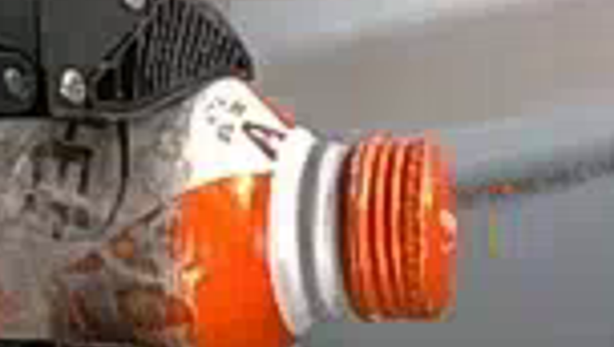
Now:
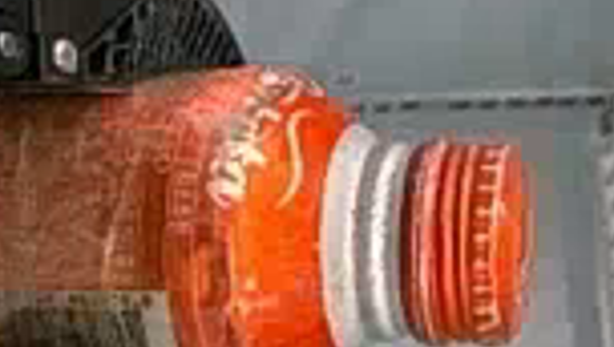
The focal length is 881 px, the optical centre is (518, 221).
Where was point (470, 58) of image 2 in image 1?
out of view
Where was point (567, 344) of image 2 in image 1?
out of view
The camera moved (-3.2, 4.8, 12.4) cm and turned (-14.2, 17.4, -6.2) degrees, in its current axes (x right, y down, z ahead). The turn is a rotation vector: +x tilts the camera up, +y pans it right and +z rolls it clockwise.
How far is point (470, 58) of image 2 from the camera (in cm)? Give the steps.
Same point in image 1: out of view, so can't triangulate
Estimated depth ≈ 42.7 cm
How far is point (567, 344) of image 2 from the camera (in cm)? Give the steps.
Same point in image 1: out of view, so can't triangulate
Estimated depth ≈ 46.8 cm
